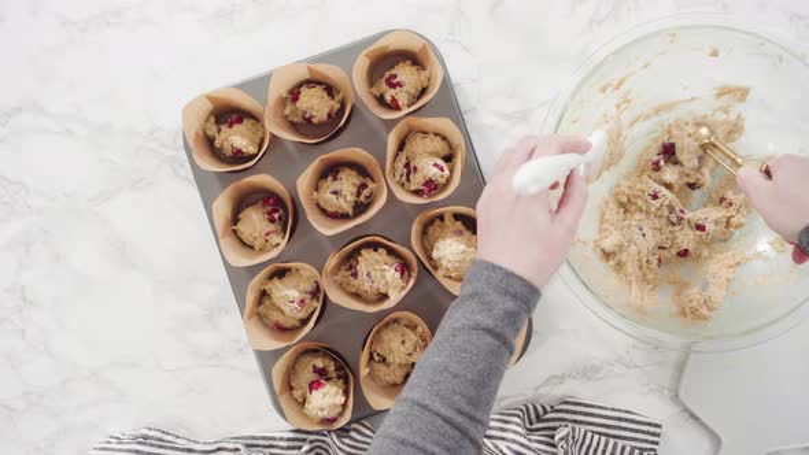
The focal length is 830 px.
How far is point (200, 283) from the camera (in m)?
0.910
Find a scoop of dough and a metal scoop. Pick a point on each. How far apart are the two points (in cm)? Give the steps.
Scoop of dough: at (373, 274), depth: about 81.7 cm
Metal scoop: at (726, 152), depth: about 80.1 cm
Difference across the image: about 35.9 cm
Depth difference = 81.7 - 80.1 = 1.6 cm
Total distance = sqrt(difference across the image^2 + depth difference^2) = sqrt(35.9^2 + 1.6^2) = 35.9 cm
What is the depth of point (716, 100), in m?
0.820
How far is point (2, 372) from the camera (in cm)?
94.5
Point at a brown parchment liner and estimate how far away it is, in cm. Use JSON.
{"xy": [365, 378], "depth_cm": 82.6}
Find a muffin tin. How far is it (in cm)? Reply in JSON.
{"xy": [321, 246], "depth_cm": 83.5}
